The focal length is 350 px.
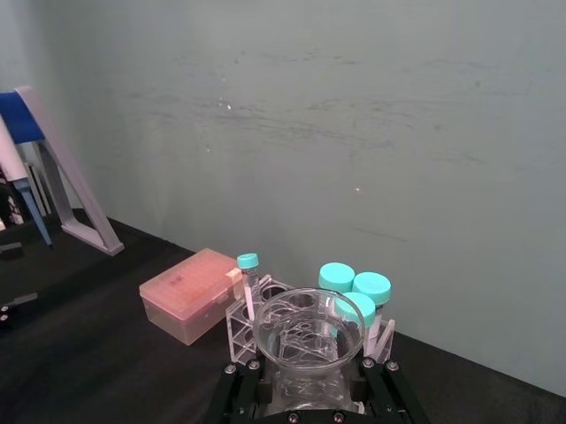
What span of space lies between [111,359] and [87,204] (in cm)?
26.7

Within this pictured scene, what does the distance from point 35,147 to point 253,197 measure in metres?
0.448

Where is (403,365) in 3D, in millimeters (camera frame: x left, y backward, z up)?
(-133, -380, -168)

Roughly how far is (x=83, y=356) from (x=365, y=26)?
0.624m

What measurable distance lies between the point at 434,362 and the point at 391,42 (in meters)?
0.474

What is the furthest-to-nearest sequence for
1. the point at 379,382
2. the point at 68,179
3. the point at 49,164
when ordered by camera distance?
the point at 49,164 → the point at 68,179 → the point at 379,382

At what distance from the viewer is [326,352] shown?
0.147 m

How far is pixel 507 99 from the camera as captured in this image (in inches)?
19.76

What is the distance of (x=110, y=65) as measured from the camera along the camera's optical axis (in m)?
0.967

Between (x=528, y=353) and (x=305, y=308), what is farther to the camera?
(x=528, y=353)

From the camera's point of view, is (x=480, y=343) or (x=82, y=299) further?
(x=480, y=343)

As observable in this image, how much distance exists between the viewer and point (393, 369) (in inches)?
5.09

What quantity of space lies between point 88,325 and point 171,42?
0.660 m

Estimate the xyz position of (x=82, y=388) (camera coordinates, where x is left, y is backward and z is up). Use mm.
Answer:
(210, -363, -185)

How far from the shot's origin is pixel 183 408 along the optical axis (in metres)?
0.342

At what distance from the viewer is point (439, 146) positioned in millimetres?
576

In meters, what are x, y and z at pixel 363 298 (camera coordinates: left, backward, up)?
(-0.069, -0.298, -0.073)

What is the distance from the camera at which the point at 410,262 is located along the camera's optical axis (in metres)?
0.684

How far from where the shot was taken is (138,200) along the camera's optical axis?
3.783ft

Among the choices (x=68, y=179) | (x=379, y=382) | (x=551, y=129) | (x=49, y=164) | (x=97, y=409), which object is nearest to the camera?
(x=379, y=382)

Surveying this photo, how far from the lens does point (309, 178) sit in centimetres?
74.2

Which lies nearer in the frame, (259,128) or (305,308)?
(305,308)

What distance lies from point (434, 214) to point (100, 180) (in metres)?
1.123
